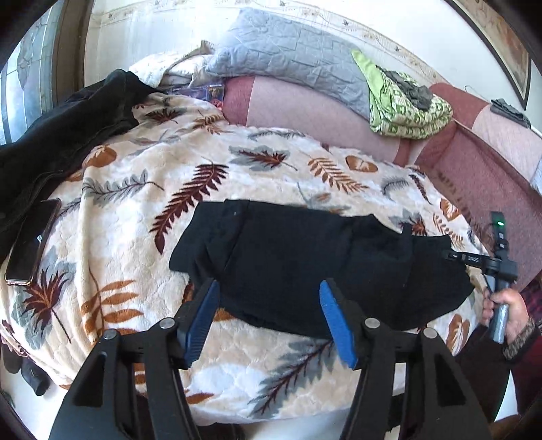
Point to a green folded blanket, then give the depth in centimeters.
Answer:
(406,101), 51.8 centimeters

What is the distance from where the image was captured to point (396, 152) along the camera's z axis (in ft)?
2.33

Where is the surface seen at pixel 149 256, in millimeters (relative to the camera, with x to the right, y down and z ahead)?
(-134, 33, 202)

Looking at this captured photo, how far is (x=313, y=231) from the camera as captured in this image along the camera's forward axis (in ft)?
0.89

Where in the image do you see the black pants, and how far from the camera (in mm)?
(322,264), 240 mm

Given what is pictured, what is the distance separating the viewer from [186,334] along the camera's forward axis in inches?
2.63

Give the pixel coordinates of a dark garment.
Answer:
[61, 128]

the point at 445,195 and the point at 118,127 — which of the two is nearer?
the point at 118,127

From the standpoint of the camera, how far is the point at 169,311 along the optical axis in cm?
17.2

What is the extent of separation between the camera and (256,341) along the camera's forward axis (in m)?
0.18

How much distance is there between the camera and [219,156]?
0.41 m

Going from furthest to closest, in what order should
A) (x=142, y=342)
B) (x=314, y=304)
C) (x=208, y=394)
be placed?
1. (x=314, y=304)
2. (x=208, y=394)
3. (x=142, y=342)

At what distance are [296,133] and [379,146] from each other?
0.35 meters

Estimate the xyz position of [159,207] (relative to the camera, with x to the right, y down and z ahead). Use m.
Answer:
(-0.156, -0.027, 0.263)

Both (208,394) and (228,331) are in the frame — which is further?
(228,331)

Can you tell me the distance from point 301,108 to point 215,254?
0.61 m

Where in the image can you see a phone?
(32,240)

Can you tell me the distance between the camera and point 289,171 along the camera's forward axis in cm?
42.8

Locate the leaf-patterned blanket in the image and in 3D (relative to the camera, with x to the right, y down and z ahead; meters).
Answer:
[142, 210], at (-0.172, -0.023, 0.242)

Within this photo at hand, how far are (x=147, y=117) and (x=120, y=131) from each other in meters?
0.12

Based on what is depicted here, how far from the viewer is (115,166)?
0.30m

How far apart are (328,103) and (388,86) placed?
0.786ft

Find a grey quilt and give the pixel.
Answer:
(288, 64)
